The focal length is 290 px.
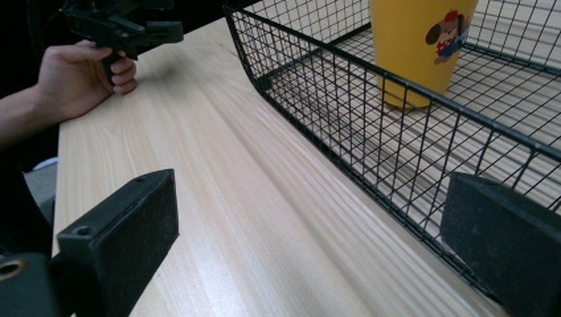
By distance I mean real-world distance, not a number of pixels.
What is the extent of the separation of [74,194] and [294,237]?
236 millimetres

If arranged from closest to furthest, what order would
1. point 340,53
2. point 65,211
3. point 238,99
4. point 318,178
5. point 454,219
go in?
point 454,219 → point 340,53 → point 318,178 → point 65,211 → point 238,99

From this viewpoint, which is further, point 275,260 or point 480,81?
point 480,81

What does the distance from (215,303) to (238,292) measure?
17 millimetres

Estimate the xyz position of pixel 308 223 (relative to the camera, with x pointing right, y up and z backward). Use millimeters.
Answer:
(21, -48, -208)

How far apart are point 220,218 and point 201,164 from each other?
2.76 inches

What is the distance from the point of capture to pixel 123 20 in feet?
1.11

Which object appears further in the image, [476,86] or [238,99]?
[238,99]

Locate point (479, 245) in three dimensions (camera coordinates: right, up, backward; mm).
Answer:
(53, -23, -76)

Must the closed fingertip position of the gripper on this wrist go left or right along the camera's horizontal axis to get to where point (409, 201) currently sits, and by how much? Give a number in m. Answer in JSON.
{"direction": "right", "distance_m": 0.076}

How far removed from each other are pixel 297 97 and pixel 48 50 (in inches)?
12.08

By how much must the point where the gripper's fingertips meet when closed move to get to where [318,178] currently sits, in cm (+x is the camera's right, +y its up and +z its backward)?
(2.2, -1.0, -12.2)

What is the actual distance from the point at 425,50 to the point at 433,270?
15.1 cm

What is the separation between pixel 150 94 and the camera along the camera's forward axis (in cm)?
40.3

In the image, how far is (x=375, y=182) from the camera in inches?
8.64

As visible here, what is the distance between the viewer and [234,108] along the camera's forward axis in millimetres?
329

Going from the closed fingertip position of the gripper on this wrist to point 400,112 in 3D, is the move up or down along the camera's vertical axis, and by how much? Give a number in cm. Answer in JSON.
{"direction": "up", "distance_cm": 4.7}

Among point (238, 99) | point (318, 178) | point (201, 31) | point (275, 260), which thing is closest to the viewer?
point (275, 260)

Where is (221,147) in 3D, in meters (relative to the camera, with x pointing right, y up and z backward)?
(-0.058, 0.011, -0.288)

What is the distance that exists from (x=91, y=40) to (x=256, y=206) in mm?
295

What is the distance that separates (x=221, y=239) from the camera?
0.22 meters

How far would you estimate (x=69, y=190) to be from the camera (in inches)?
11.68

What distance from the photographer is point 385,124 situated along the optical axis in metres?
0.25

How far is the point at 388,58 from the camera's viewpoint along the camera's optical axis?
0.748 feet

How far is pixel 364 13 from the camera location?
430 millimetres

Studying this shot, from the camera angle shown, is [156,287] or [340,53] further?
[156,287]

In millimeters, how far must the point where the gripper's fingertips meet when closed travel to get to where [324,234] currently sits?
102
